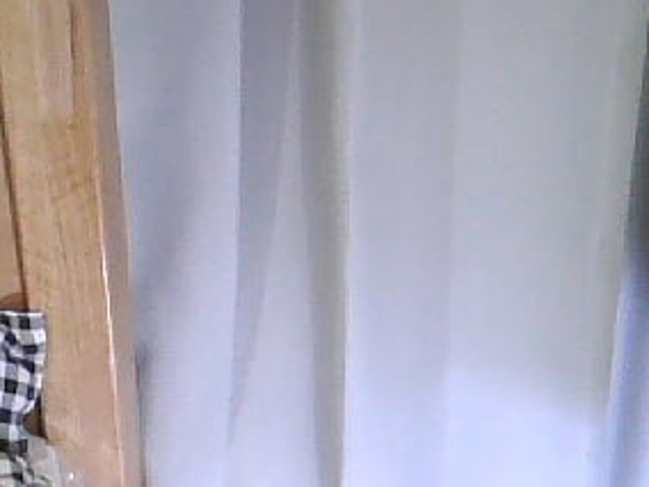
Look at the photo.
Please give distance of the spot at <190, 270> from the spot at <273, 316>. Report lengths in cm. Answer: 7.7 cm or so.
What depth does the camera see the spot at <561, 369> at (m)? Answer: Approximately 0.940 m.
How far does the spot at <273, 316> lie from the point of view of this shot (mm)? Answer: I'd estimate 943 mm.
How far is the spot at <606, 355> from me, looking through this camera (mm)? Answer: Roughly 935 mm from the viewpoint.
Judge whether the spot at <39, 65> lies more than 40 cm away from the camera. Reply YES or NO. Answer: YES
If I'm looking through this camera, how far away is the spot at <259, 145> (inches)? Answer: Roughly 36.3 in from the viewpoint.
